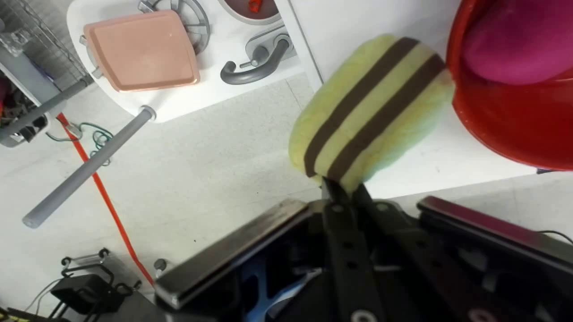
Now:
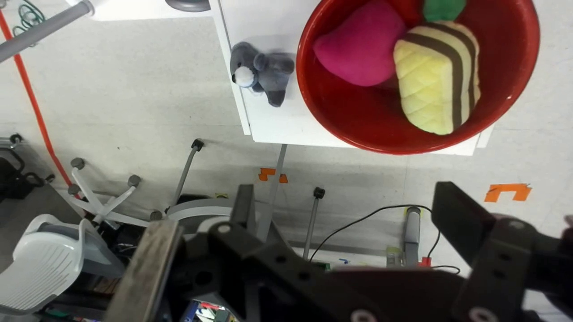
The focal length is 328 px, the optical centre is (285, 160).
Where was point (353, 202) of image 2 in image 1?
hidden
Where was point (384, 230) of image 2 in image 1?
hidden
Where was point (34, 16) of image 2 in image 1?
[105, 138]
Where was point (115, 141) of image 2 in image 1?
[190, 234]
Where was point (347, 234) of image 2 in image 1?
hidden
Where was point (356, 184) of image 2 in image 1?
hidden
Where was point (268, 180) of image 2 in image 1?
hidden
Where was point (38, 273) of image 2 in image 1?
out of view
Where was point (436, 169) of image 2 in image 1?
[548, 182]
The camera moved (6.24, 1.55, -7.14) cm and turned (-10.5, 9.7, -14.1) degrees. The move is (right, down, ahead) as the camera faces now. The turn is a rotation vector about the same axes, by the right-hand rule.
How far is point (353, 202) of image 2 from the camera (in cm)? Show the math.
In image 1: hidden, so can't triangulate
Depth ≈ 160.0 cm
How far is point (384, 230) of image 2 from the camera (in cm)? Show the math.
In image 1: hidden, so can't triangulate
Depth ≈ 168.8 cm
